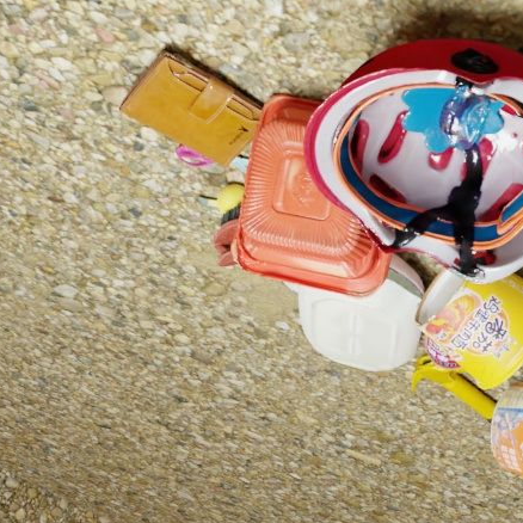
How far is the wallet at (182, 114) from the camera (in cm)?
113.1
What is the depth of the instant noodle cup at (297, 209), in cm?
106.5
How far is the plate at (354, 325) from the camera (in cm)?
137.6
